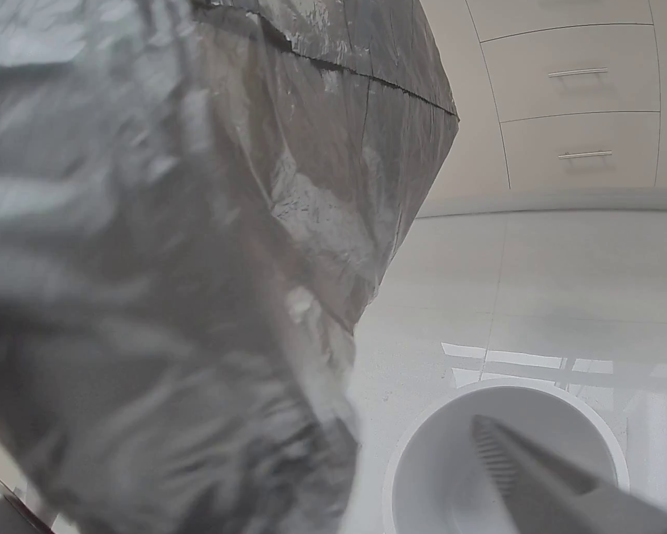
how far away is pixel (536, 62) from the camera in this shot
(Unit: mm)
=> It's about 445 mm away.
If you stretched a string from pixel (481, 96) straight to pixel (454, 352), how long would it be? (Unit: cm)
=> Roughly 66.9 cm.
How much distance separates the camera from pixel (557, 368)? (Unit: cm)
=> Estimated at 38.5 cm.
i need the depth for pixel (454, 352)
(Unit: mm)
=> Close to 544 mm.
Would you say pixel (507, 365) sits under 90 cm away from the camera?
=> Yes
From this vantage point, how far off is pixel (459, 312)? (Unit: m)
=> Approximately 0.617 m.
